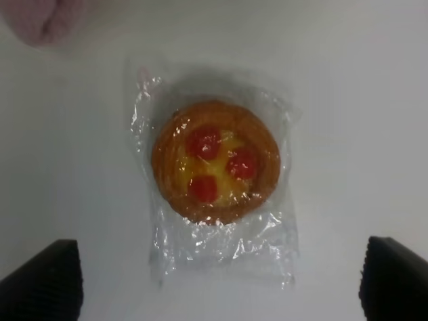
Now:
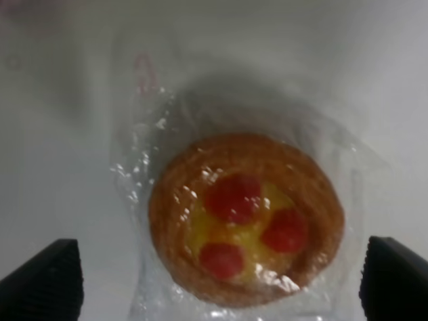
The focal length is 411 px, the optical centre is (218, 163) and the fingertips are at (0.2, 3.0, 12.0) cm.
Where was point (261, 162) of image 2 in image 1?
[217, 115]
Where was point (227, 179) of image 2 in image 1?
[197, 129]
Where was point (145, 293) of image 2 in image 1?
[158, 226]
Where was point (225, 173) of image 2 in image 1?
[195, 125]
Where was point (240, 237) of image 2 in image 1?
[212, 169]
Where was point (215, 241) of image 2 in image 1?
[196, 175]
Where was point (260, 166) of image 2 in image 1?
[217, 118]
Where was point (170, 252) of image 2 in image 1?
[168, 186]
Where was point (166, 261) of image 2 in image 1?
[166, 195]
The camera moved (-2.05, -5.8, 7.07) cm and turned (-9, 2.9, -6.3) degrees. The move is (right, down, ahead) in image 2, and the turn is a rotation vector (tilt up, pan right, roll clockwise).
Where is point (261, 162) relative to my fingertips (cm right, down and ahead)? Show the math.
Same point in image 1: (217, 115)
Lens distortion: small
With the camera's turn undone = (217, 115) rotated by (9, -2.9, 6.3) degrees = (205, 47)
Disparity in y = 47 − 162 = -115 px
Pixels from centre = 47 − 163 = -116 px
Depth = (focal length × move down − pixels from centre × move ahead) ÷ disparity = (411 × (-5.8) − (-116) × 7.07) ÷ (-115) = (-2383.8 − (-820.12)) ÷ (-115) = -1563.68 ÷ (-115) = 13.6 cm
Right of the camera = (x − centre x) × depth ÷ focal length = (261 − 218) × 13.6 ÷ 411 = 1.4 cm
Down from the camera = (y − centre y) × depth ÷ focal length = (162 − 163) × 13.6 ÷ 411 = 0.0 cm
From the fingertips = (right, down, depth) − fingertips = (1.4, 0.0, 13.6) − (0.2, 3.0, 12.0) = (1.2, -3.0, 1.6) cm
Between the fingers? no
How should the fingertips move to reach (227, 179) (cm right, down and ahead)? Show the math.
Same point in image 1: (197, 129)
Lens distortion: small
With the camera's turn undone = (197, 129) rotated by (9, -2.9, 6.3) degrees = (183, 59)
Disparity in y = 59 − 179 = -120 px
Pixels from centre = 59 − 163 = -104 px
Depth = (focal length × move down − pixels from centre × move ahead) ÷ disparity = (411 × (-5.8) − (-104) × 7.07) ÷ (-120) = (-2383.8 − (-735.28)) ÷ (-120) = -1648.52 ÷ (-120) = 13.7 cm
Right of the camera = (x − centre x) × depth ÷ focal length = (227 − 218) × 13.7 ÷ 411 = 0.3 cm
Down from the camera = (y − centre y) × depth ÷ focal length = (179 − 163) × 13.7 ÷ 411 = 0.5 cm
From the fingertips = (right, down, depth) − fingertips = (0.3, 0.5, 13.7) − (0.2, 3.0, 12.0) = (0.1, -2.5, 1.7) cm
Between the fingers? no
